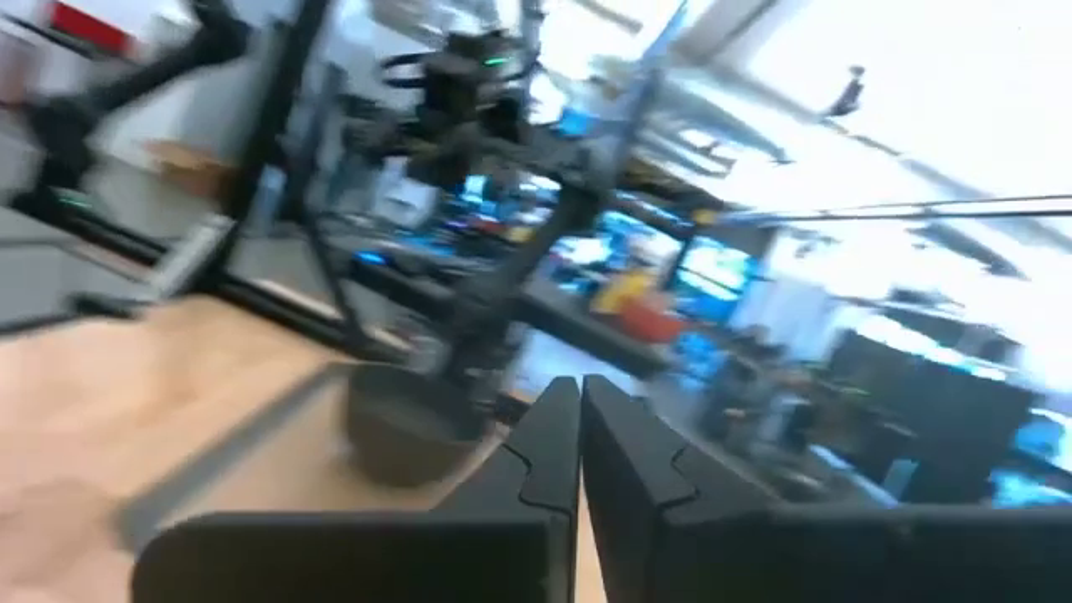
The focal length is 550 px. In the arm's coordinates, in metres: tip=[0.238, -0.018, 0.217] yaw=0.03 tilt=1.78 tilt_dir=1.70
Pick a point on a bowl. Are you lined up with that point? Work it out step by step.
Bowl: pixel (411, 458)
Spot straight below the gripper: below the image
Gap right in the image ≈ -0.032 m
Gap up in the image ≈ 0.331 m
Image right, in the arm's axes = (cos(yaw), sin(yaw)) = (cos(0.03), sin(0.03)) = (1.000, 0.030)
Image up, in the arm's axes = (-sin(yaw), cos(yaw)) = (-0.030, 1.000)
Move = gap right × image right + gap up × image up = -0.032 × (1.000, 0.030) + 0.331 × (-0.030, 1.000) = (-0.042, 0.330) m
Target = tip + move = (0.238, -0.018) + (-0.042, 0.330) = (0.196, 0.312) m
Length of the move = √((-0.042)² + 0.330²) = 0.333 m
Lined up (within 0.02 m)? 0.333 ≥ 0.02, so no
